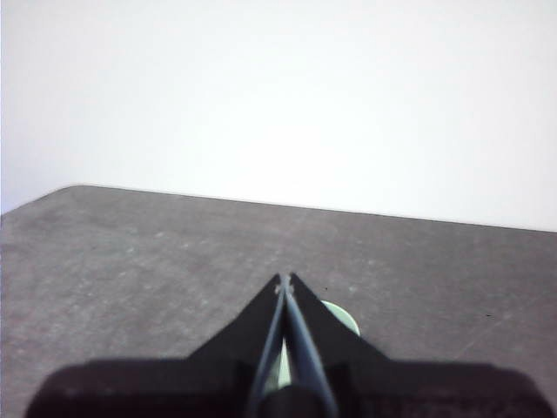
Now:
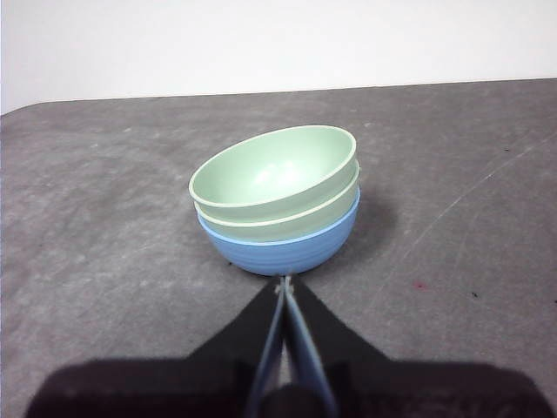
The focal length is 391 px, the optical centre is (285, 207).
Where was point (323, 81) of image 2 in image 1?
[335, 203]
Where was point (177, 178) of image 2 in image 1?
[203, 303]
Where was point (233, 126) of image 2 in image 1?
[253, 244]
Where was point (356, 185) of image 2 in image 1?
hidden
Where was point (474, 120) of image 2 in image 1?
[464, 273]
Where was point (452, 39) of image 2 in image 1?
[449, 187]
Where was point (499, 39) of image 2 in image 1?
[490, 193]
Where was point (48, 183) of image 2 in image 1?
[89, 292]
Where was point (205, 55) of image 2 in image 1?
[234, 169]
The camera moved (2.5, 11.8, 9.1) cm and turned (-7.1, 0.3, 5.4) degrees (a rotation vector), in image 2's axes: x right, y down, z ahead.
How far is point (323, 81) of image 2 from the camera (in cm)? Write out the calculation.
Match in image 1: (335, 203)
Lens distortion: small
Without the rotation = (335, 203) rotated by (7.1, -0.3, -5.4) degrees = (330, 150)
Shift in y = 150 - 81 = 69 px
Pixels from centre = 150 - 207 = -57 px
Depth = (focal length × move down - pixels from centre × move ahead) / shift = (391 × 11.8 - (-57) × 9.1) / 69 = (4613.8 - (-518.7)) / 69 = 5132.5 / 69 = 74.4 cm
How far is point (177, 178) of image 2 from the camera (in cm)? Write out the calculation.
Match in image 1: (203, 303)
Lens distortion: small
Without the rotation = (203, 303) rotated by (7.1, -0.3, -5.4) degrees = (210, 260)
Shift in y = 260 - 178 = 82 px
Pixels from centre = 260 - 207 = 53 px
Depth = (focal length × move down - pixels from centre × move ahead) / shift = (391 × 11.8 - 53 × 9.1) / 82 = (4613.8 - 482.3) / 82 = 4131.5 / 82 = 50.4 cm
